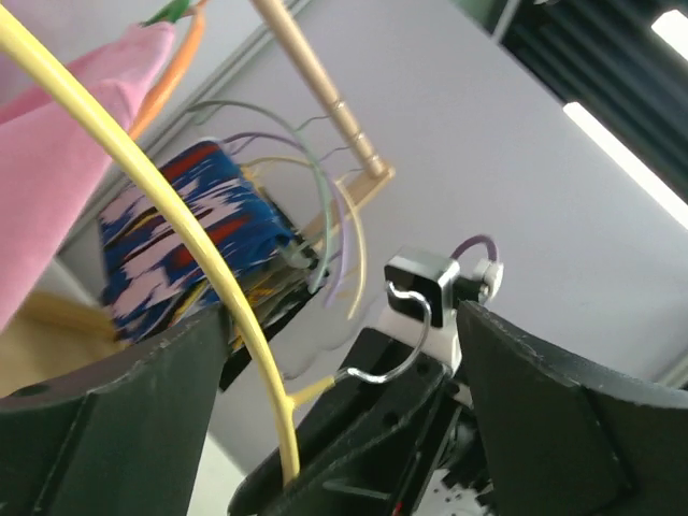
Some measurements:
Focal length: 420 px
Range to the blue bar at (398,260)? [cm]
Not found.
